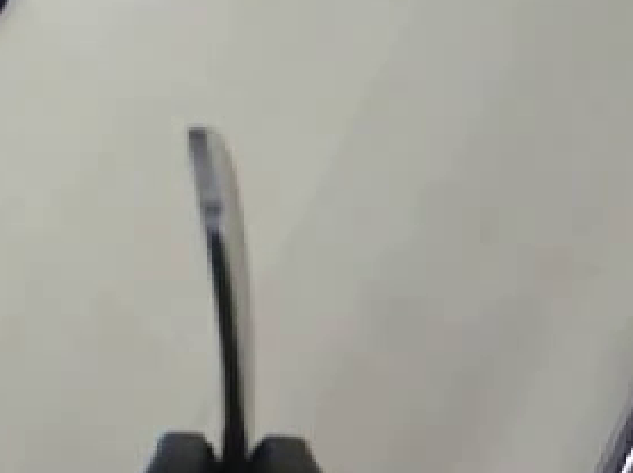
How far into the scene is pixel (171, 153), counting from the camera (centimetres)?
48.4 centimetres.
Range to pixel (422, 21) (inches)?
15.8 inches.
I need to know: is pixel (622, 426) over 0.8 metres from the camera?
No.
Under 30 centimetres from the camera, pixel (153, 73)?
No.
